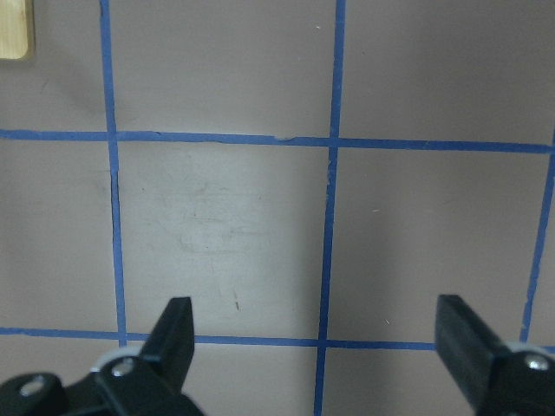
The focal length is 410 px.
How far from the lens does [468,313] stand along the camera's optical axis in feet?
0.418

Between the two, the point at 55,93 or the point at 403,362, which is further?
the point at 403,362

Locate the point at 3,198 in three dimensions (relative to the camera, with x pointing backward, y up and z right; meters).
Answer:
(-0.453, 0.009, -0.315)

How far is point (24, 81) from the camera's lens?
1.403 feet

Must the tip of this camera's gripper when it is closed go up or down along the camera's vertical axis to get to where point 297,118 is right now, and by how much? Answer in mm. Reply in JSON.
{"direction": "up", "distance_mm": 133}

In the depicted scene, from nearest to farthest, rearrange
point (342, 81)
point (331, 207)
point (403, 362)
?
1. point (342, 81)
2. point (331, 207)
3. point (403, 362)

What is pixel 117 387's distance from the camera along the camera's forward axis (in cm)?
9.2

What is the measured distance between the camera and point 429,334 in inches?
19.01

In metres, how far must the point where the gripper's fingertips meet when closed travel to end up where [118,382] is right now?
0.082

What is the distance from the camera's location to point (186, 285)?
0.473m

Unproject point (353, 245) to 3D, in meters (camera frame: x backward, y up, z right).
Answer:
(-0.461, -0.044, 0.078)

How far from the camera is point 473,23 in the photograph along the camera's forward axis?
41.2cm

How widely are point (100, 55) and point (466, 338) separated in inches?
17.19

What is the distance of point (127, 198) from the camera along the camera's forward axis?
17.81 inches

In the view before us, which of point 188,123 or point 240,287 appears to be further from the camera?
point 240,287

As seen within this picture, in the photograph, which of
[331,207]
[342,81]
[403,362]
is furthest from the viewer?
[403,362]

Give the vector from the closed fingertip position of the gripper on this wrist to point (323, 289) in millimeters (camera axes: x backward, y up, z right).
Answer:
(-313, -57, 33)

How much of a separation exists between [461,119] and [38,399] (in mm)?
442

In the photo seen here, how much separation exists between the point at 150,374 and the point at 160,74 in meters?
0.386

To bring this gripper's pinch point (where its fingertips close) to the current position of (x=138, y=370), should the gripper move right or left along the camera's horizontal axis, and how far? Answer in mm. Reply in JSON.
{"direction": "left", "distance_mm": 47}

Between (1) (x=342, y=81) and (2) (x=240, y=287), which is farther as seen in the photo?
(2) (x=240, y=287)

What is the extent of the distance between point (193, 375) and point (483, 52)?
49.1 cm

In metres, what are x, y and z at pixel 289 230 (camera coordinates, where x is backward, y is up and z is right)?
(-0.458, -0.028, 0.005)

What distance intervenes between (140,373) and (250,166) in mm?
357

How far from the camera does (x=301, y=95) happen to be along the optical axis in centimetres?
42.9

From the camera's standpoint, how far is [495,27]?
413mm

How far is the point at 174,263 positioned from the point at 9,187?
0.658ft
